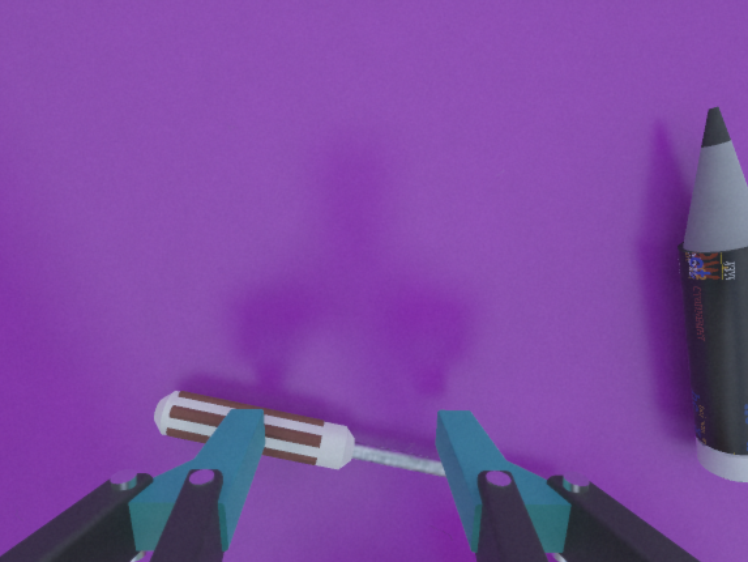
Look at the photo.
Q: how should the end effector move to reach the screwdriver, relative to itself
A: left 0.019 meters; down 0.003 meters; forward 0.002 meters
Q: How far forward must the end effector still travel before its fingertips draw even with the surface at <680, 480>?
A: 0.015 meters
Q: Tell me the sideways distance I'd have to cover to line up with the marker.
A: right 0.093 meters
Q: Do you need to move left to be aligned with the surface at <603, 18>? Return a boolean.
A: false
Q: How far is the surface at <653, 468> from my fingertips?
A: 0.102 meters
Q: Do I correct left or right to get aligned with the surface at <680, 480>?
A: right
